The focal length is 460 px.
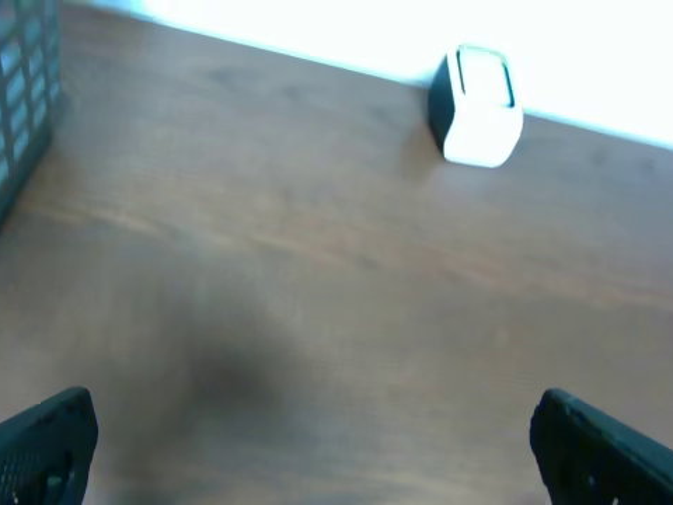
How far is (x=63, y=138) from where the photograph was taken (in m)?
0.398

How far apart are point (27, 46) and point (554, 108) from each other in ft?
2.209

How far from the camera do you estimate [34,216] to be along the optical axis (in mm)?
338

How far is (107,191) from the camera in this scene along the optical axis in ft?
1.227

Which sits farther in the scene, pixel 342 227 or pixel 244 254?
pixel 342 227

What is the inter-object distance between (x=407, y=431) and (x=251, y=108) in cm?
36.9

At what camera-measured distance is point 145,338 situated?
304 mm

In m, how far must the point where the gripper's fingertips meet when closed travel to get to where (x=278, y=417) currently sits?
0.218

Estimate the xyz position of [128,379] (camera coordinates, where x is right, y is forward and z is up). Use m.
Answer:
(-0.134, 0.284, -0.081)

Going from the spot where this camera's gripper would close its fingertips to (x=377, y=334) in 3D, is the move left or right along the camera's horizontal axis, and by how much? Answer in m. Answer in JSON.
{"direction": "right", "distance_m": 0.038}

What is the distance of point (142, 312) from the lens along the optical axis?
12.41 inches

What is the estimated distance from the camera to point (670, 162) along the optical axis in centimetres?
71.8

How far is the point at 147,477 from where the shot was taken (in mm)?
253

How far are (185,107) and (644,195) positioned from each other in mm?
597

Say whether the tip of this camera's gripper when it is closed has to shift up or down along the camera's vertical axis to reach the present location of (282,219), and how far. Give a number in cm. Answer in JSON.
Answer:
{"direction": "up", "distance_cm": 6.4}

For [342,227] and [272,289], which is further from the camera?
[342,227]

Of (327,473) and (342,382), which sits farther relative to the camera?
(342,382)

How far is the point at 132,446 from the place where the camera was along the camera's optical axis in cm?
26.1

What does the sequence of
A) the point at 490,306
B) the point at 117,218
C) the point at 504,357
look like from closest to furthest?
the point at 117,218 → the point at 504,357 → the point at 490,306

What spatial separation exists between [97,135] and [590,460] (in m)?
0.449

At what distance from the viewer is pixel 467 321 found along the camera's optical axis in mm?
396

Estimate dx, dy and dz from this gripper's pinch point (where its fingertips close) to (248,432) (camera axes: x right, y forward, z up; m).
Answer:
(-0.050, 0.191, -0.081)

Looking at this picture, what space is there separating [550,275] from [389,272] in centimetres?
17.9

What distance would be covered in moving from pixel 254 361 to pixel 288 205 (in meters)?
0.162

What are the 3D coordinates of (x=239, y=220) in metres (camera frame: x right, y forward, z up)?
(-0.085, 0.394, 0.027)

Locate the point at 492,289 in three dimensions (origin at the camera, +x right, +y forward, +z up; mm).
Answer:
(144, 430, -35)

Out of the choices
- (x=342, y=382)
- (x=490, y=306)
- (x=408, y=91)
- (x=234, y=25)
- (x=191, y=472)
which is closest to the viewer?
(x=191, y=472)
